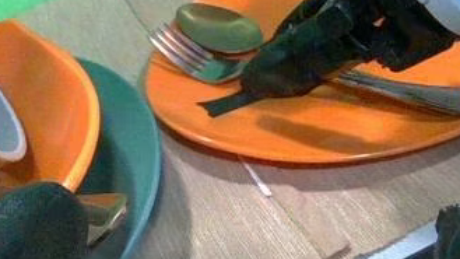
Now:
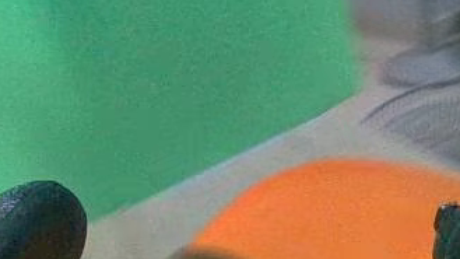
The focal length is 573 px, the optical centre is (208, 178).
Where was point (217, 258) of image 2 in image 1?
[223, 9]
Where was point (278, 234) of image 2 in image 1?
out of view
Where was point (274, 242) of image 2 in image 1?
[277, 3]
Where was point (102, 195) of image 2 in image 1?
out of view
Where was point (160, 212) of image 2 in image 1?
out of view
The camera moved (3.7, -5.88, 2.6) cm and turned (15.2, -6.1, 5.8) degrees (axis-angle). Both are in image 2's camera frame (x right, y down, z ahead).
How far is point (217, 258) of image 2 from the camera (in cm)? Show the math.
Match in image 1: (223, 9)
Lens distortion: small
With the camera's turn undone = (223, 9) rotated by (-15.2, 6.1, -5.8) degrees = (274, 161)
Shift in y = 161 − 258 = -97 px
Pixels from centre = 161 − 178 = -17 px
Depth = (focal length × move down − pixels from centre × move ahead) ÷ shift = (573 × (-5.88) − (-17) × 2.6) ÷ (-97) = (-3369.24 − (-44.2)) ÷ (-97) = -3325.04 ÷ (-97) = 34.3 cm
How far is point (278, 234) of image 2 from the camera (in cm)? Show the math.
Match in image 1: out of view, so can't triangulate
Depth ≈ 35.7 cm
